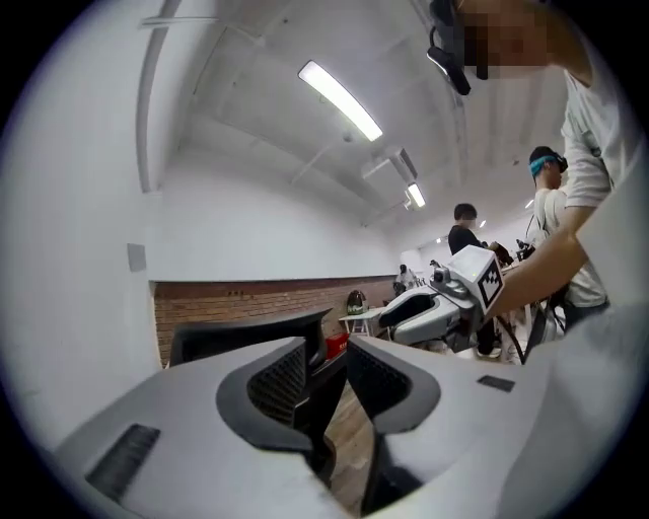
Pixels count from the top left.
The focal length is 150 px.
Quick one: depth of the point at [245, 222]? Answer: 1.79 meters
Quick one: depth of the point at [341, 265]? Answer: 2.97 meters
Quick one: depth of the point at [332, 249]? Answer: 2.89 meters
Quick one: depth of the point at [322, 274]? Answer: 2.55 meters
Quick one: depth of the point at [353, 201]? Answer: 3.60 meters
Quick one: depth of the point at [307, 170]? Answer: 2.51 meters
